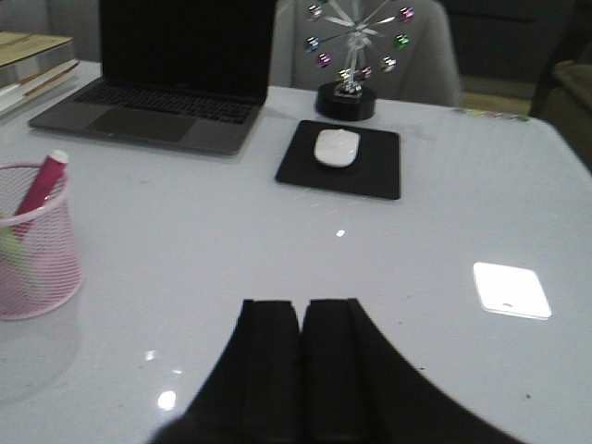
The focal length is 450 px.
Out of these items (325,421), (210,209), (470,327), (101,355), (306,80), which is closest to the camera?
(325,421)

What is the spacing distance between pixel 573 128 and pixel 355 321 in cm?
161.4

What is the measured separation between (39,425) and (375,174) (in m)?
0.468

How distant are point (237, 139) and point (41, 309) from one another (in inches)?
14.32

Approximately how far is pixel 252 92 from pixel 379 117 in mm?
227

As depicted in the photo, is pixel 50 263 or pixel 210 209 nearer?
pixel 50 263

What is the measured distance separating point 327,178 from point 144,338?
12.78 inches

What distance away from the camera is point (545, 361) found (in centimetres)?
38.1

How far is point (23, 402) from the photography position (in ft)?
1.028

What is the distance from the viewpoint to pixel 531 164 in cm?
69.5

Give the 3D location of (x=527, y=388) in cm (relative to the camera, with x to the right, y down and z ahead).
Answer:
(18.3, 13.7, 35.8)

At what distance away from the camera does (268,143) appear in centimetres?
67.9

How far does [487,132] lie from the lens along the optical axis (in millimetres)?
782

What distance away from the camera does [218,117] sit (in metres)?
0.718

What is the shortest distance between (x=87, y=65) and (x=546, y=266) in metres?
0.858

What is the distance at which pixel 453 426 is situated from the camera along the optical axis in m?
0.072

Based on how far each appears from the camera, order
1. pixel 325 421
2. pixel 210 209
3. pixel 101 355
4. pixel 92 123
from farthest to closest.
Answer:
pixel 92 123 > pixel 210 209 > pixel 101 355 > pixel 325 421

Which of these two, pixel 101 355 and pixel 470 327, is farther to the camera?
pixel 470 327

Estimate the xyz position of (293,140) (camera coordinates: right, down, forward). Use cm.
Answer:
(0.1, -10.9, 69.4)

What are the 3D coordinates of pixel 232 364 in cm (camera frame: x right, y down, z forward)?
(-1.2, 3.0, 9.1)

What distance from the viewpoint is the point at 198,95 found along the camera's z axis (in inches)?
30.92

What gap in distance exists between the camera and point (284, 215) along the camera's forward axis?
52.7 cm
